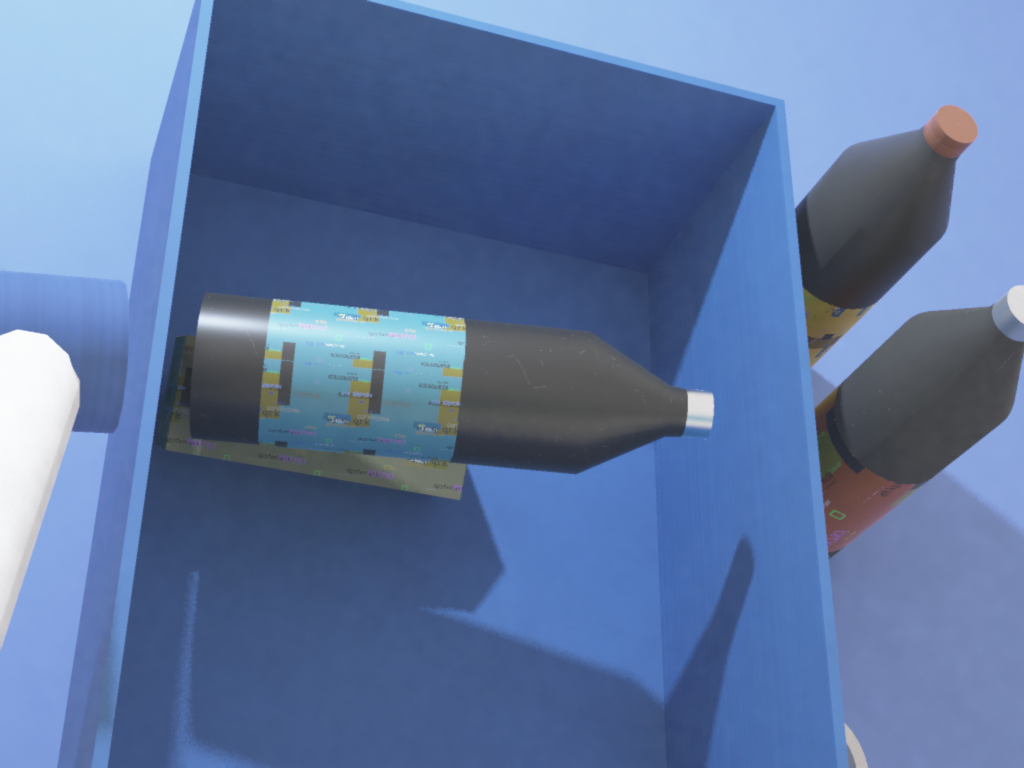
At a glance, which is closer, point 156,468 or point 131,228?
point 156,468

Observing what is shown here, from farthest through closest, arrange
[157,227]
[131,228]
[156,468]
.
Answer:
[131,228]
[156,468]
[157,227]

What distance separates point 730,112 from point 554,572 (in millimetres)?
341

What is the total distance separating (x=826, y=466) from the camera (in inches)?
43.91

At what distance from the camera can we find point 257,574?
1069 mm

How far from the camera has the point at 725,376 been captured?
1130 mm

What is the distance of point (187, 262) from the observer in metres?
1.166

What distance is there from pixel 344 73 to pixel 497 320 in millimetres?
229

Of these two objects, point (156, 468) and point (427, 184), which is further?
point (427, 184)

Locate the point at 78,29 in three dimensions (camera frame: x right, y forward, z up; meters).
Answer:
(-0.325, 1.235, 0.265)

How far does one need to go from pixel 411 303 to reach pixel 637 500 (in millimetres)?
220

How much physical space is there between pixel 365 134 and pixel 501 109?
0.100 meters

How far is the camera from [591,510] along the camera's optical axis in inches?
46.54

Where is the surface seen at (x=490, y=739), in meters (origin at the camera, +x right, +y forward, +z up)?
(-0.014, 1.070, -0.231)

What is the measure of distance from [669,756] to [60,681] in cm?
39.9

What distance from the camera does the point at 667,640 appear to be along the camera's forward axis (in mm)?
1141

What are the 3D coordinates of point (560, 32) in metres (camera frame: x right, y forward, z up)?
(0.041, 1.410, 0.300)

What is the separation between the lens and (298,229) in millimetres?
1213

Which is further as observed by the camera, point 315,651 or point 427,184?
point 427,184

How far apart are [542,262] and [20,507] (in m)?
0.665

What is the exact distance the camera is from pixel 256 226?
1201 millimetres

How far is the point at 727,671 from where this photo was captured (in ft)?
3.424

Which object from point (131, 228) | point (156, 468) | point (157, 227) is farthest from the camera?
point (131, 228)
